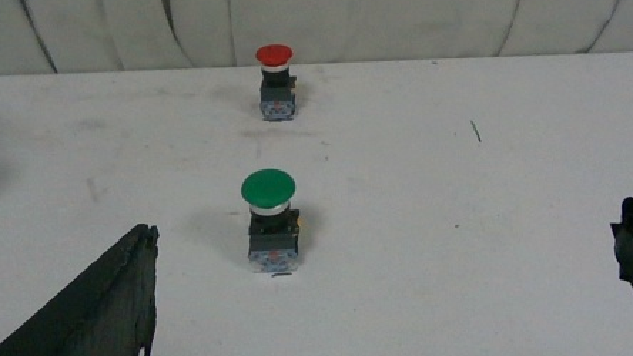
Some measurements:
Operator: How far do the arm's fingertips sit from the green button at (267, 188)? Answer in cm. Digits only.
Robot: 30.7
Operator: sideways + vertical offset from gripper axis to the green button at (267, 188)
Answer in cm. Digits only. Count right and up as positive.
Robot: [-4.6, -18.6]
